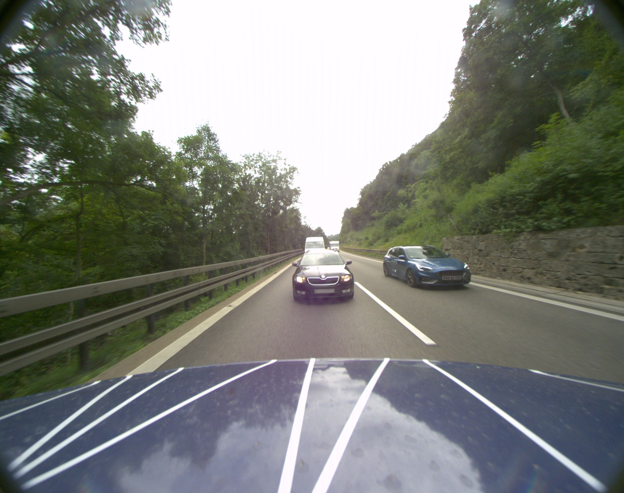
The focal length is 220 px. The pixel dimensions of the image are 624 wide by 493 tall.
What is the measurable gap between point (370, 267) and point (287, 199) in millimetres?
23710

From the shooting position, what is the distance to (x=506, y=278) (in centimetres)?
773

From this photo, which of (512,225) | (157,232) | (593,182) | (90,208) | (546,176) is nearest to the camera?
(593,182)

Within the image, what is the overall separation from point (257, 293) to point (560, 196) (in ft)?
33.1

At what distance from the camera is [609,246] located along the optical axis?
522cm

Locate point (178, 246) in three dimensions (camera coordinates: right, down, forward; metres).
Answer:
(-11.23, -0.23, 18.23)

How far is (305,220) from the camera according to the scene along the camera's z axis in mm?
79927

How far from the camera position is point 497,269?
821 centimetres

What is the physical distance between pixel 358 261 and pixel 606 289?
53.3ft

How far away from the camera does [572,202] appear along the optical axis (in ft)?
20.9

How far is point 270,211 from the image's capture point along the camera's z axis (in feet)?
124

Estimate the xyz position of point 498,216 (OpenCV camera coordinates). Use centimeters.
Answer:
(766, -135, 906)

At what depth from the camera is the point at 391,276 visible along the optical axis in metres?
9.36

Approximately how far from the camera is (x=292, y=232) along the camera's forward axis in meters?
63.9

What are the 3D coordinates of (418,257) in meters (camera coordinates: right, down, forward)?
(4.07, 0.32, 8.50)

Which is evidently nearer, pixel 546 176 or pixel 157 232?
pixel 546 176

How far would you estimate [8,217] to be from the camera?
5.99m

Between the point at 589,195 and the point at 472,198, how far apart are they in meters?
6.12

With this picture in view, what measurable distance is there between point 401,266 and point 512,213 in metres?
4.36

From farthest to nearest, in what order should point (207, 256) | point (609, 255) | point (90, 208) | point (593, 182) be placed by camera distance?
point (207, 256)
point (90, 208)
point (593, 182)
point (609, 255)

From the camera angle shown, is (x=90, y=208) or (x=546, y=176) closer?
(x=546, y=176)

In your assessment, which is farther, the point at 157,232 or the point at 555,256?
the point at 157,232

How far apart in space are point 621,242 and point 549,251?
58.5 inches
